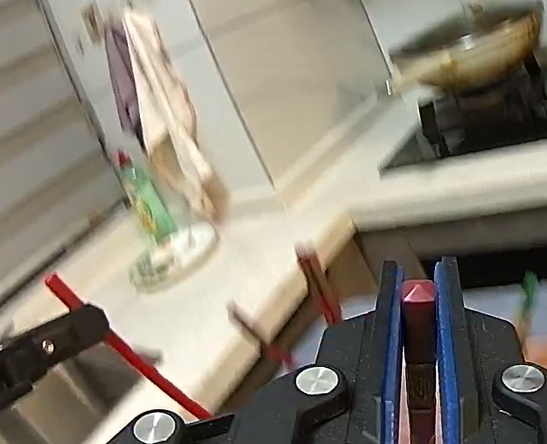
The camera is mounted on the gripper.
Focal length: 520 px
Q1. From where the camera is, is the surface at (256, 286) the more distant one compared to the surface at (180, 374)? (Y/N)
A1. Y

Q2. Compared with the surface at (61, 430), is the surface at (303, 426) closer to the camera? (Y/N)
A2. Y

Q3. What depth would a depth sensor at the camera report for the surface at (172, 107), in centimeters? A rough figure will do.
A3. About 99 cm

